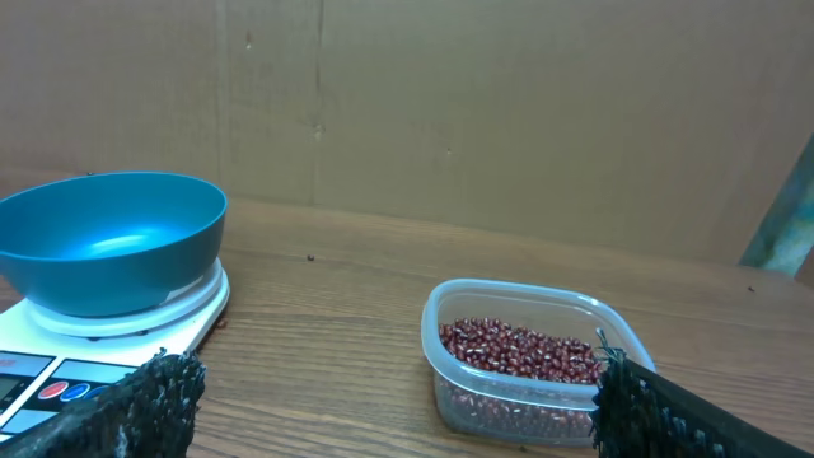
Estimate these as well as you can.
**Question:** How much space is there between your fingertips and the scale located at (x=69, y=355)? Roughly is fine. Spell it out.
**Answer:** thirty-two centimetres

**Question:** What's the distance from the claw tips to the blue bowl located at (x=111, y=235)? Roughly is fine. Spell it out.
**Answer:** forty-one centimetres

